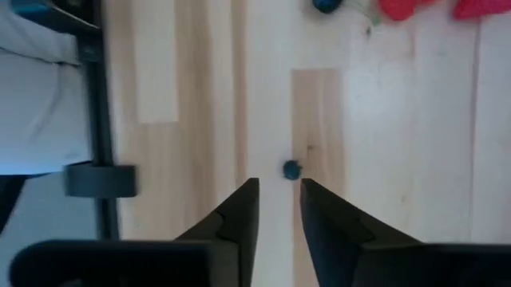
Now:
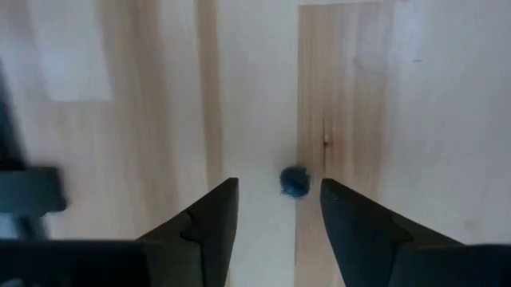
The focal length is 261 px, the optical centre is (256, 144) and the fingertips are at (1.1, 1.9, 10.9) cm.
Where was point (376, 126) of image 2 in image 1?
[340, 137]
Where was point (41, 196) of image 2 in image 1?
[123, 184]
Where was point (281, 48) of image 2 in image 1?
[281, 94]
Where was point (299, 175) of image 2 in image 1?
[294, 166]
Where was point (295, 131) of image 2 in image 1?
[290, 140]
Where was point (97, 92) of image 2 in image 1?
[170, 117]
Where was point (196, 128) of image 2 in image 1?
[230, 139]
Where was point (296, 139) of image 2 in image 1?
[291, 144]
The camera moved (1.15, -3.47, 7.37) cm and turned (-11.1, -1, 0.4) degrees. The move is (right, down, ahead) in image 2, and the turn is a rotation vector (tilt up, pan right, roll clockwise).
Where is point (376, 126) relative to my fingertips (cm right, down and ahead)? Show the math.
In image 1: (340, 137)
Lens distortion: small
With the camera's turn undone = (340, 137) rotated by (11.1, 1, -0.4) degrees = (347, 85)
Disparity in y = 85 - 126 = -41 px
Pixels from centre = 85 - 144 = -59 px
Depth = (focal length × move down - pixels from centre × move ahead) / disparity = (261 × (-3.47) - (-59) × 7.37) / (-41) = (-905.67 - (-434.83)) / (-41) = -470.84 / (-41) = 11.5 cm
Right of the camera = (x - centre x) × depth / focal length = (376 - 256) × 11.5 / 261 = 5.3 cm
Down from the camera = (y - centre y) × depth / focal length = (126 - 144) × 11.5 / 261 = -0.8 cm
Offset = (right, down, depth) - fingertips = (5.3, -0.8, 11.5) - (1.1, 1.9, 10.9) = (4.2, -2.7, 0.6) cm
Would closing now pinch that exact spot? no
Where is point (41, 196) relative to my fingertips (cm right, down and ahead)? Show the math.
In image 1: (123, 184)
Lens distortion: small
With the camera's turn undone = (123, 184) rotated by (11.1, 1, -0.4) degrees = (130, 134)
Disparity in x = 130 - 41 = 89 px
Pixels from centre = 130 - 256 = -126 px
Depth = (focal length × move right - pixels from centre × move ahead) / disparity = (261 × 1.15 - (-126) × 7.37) / 89 = (300.15 - (-928.62)) / 89 = 1228.77 / 89 = 13.8 cm
Right of the camera = (x - centre x) × depth / focal length = (41 - 256) × 13.8 / 261 = -11.4 cm
Down from the camera = (y - centre y) × depth / focal length = (196 - 144) × 13.8 / 261 = 2.7 cm
Offset = (right, down, depth) - fingertips = (-11.4, 2.7, 13.8) - (1.1, 1.9, 10.9) = (-12.5, 0.8, 2.9) cm
Would closing now pinch that exact spot? no
